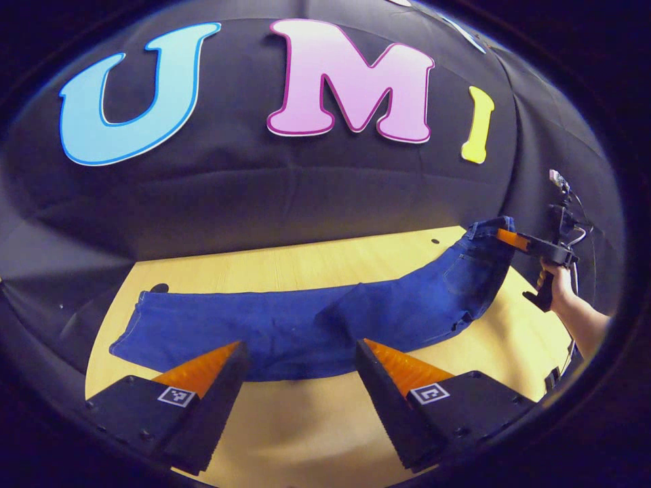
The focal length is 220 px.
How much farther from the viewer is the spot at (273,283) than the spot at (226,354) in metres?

Estimated 0.349 m.

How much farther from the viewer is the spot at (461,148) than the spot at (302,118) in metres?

Estimated 0.135 m.

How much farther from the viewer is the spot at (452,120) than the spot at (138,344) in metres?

Estimated 0.119 m.

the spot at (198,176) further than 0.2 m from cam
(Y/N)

Y

